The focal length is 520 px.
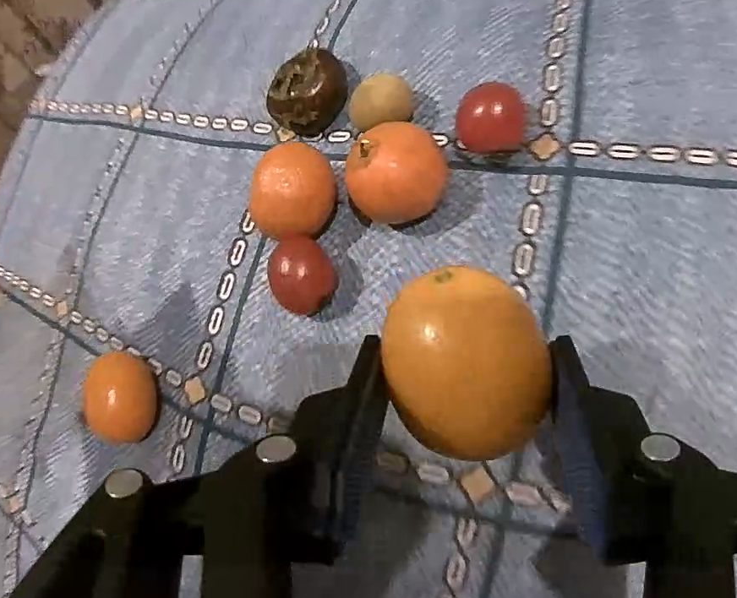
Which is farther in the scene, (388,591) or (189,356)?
(189,356)

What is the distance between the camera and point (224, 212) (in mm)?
248

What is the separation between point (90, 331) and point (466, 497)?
0.217 m

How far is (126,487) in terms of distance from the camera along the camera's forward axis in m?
0.076

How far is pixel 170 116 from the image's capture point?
0.288m

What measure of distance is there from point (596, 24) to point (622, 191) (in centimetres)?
8.6

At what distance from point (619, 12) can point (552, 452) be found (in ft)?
0.628

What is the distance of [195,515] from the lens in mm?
78

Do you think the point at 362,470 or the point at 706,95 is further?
the point at 706,95

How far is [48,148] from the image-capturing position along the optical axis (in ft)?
1.069

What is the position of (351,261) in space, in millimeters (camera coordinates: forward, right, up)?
(211, -7, 15)

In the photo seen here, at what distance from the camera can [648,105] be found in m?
0.175

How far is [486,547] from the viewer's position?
0.158 m

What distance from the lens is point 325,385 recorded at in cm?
19.9

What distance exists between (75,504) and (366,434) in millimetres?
228

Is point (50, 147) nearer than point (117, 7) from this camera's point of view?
Yes

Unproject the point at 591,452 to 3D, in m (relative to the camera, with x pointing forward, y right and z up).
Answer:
(0.078, 0.035, -0.026)
